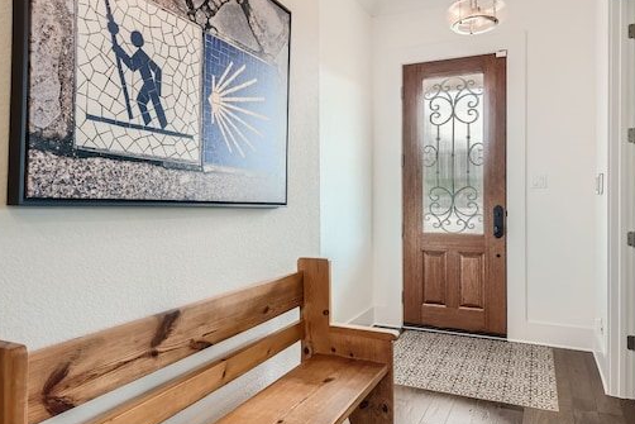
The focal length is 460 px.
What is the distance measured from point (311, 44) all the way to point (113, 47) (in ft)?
3.96

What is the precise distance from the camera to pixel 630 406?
2396mm

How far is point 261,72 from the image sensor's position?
1.79 metres

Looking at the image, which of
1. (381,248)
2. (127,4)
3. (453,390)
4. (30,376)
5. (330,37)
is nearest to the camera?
(30,376)

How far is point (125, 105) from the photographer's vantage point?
1220 mm

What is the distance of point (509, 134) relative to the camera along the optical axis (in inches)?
137

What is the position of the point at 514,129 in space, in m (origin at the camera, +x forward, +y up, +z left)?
(3.46, 0.63, -1.50)

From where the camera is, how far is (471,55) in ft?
11.7

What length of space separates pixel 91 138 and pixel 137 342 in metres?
0.53

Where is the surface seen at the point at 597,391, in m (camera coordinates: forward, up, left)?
(2.59, -1.02, -1.59)

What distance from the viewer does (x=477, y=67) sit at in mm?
3570

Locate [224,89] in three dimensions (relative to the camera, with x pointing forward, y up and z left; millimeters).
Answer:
(1583, 424, 320)

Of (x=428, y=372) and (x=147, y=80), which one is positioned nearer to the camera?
(x=147, y=80)

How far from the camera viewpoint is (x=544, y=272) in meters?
3.42

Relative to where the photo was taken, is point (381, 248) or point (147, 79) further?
point (381, 248)

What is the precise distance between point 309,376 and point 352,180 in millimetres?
2014

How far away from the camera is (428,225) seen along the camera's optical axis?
379 cm

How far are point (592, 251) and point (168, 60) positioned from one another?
10.4 feet

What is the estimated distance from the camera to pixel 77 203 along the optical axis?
1.11 metres

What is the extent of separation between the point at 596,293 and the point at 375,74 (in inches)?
94.9

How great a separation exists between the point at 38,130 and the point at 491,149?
3.20 m

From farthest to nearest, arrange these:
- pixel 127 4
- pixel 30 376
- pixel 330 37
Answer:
pixel 330 37
pixel 127 4
pixel 30 376

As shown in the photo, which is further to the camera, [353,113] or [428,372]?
[353,113]
